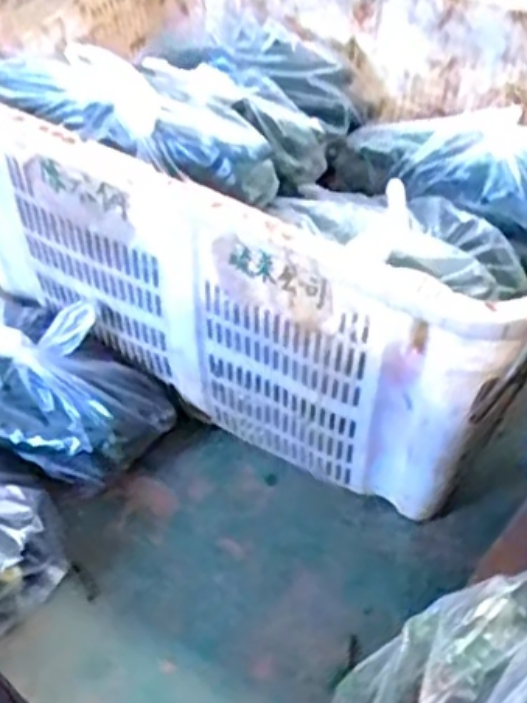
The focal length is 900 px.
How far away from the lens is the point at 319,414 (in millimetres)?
910

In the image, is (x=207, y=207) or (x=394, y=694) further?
(x=207, y=207)

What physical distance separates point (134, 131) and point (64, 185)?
84 mm

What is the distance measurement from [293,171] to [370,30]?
0.814 ft

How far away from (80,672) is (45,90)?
56.1 cm

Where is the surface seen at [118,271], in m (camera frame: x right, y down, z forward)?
(-0.148, -0.080, 0.940)

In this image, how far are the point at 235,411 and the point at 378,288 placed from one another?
1.067ft

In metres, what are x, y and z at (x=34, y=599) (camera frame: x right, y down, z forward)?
(-0.229, 0.248, 0.884)

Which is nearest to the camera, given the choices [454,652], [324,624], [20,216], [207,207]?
[454,652]

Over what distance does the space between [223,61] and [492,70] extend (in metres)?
0.314

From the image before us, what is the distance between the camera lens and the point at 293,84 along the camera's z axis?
1.093 meters

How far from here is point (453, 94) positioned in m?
1.109

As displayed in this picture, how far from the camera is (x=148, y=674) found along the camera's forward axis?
83.0 centimetres

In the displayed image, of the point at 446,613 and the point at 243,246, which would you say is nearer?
the point at 446,613

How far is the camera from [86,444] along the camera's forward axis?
3.069ft

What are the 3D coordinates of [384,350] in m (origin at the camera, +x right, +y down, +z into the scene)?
(0.106, 0.000, 0.785)

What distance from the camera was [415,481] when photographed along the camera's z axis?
0.880m

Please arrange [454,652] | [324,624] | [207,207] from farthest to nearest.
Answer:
[324,624] > [207,207] > [454,652]

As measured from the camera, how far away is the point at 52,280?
99.8 centimetres

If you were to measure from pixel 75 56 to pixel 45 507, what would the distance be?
437 mm

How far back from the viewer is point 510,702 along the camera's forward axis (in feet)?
1.617

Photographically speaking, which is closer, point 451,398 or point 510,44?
point 451,398

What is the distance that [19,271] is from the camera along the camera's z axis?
1.045 meters
